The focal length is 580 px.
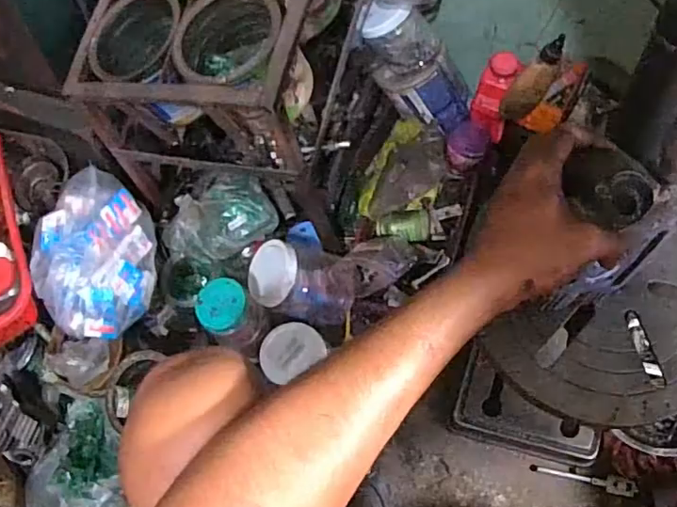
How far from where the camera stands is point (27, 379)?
2.656 feet

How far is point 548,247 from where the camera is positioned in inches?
14.20

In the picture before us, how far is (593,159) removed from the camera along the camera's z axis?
0.412 meters

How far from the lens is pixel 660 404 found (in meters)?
0.434

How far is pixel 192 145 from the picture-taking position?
1.000 metres

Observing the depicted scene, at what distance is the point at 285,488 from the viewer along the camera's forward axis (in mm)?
283

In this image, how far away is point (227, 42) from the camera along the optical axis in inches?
27.00

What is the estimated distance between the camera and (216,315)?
0.728 metres

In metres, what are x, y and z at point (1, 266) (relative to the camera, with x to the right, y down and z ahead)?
(-0.473, -0.001, 0.702)

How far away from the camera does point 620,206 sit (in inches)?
15.79
